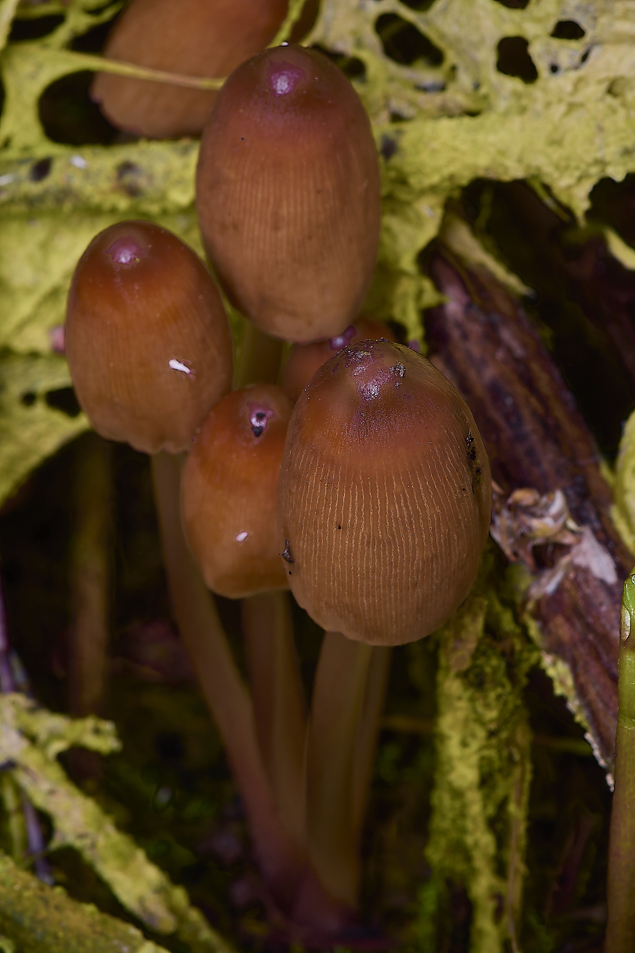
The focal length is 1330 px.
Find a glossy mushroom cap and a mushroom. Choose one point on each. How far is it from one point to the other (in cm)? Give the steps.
Glossy mushroom cap: at (384, 496), depth ≈ 7.9 cm
Mushroom: at (162, 408), depth ≈ 9.3 cm
Difference in the image plane ≈ 1.6 cm
Depth difference = 9.3 − 7.9 = 1.4 cm
Distance = √(difference in the image plane² + depth difference²) = √(1.6² + 1.4²) = 2.1 cm
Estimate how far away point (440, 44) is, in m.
0.110
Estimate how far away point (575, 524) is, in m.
0.099
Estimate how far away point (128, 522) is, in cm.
13.1
